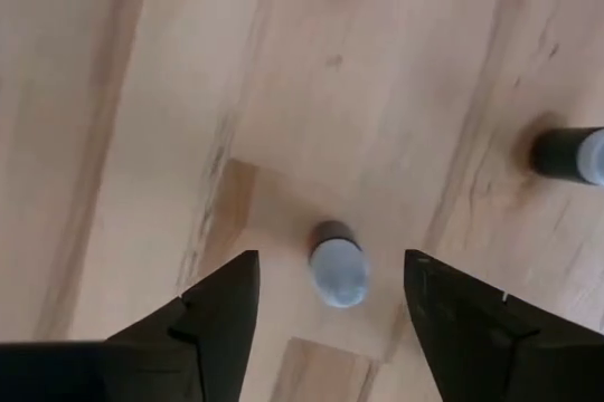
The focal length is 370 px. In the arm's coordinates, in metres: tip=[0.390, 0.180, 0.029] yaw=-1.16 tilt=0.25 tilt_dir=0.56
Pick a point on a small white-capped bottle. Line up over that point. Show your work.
Small white-capped bottle: at (337, 268)
Spot straight below the gripper: (338, 263)
Offset right in the picture ≈ 0.000 m
Offset up in the picture ≈ -0.002 m
Picture right, in the arm's axes = (cos(yaw), sin(yaw)) = (cos(-1.16), sin(-1.16)) = (0.399, -0.917)
Picture up, in the arm's axes = (-sin(yaw), cos(yaw)) = (0.917, 0.399)
Move = offset right × picture right + offset up × picture up = 0.000 × (0.399, -0.917) + (-0.002) × (0.917, 0.399) = (-0.002, -0.001) m
Target = tip + move = (0.390, 0.180) + (-0.002, -0.001) = (0.388, 0.179) m
Distance to move = √((-0.002)² + (-0.001)²) = 0.002 m
Lined up before the move (within 0.02 m)? 0.002 < 0.02, so yes
